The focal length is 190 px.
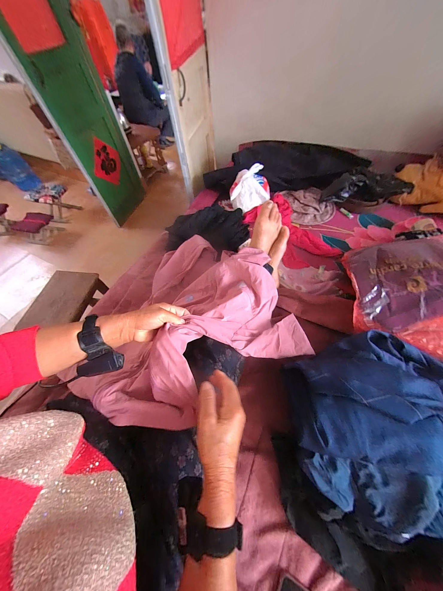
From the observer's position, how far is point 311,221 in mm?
868

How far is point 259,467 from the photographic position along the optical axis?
0.42 metres

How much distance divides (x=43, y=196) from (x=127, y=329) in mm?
2441

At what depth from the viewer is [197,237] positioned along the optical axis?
69.8 cm

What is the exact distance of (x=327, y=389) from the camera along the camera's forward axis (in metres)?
0.38

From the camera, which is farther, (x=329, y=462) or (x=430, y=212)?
(x=430, y=212)

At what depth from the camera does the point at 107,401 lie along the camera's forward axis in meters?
0.36

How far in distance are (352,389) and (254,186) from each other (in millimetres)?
822

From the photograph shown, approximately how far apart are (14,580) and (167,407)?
0.675 feet

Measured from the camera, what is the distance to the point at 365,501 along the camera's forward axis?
33.9 cm

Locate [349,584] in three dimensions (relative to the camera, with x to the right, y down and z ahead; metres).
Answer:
(0.229, 0.518, 0.343)

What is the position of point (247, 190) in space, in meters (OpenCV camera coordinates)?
(0.116, -0.464, 0.849)

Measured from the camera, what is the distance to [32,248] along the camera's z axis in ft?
6.20

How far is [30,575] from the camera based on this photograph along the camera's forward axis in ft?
0.52

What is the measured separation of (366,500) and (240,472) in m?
0.23

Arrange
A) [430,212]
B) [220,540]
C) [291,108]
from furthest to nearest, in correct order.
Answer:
[291,108] > [430,212] > [220,540]

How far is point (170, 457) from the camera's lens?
13.27 inches

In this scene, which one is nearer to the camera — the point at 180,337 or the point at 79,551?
the point at 79,551

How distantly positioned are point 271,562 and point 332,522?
0.461 ft

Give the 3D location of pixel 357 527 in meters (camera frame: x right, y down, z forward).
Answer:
(0.249, 0.425, 0.350)

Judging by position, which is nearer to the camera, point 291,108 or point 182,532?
point 182,532

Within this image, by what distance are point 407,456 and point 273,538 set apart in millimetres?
303

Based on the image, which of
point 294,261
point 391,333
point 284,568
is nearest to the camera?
point 284,568
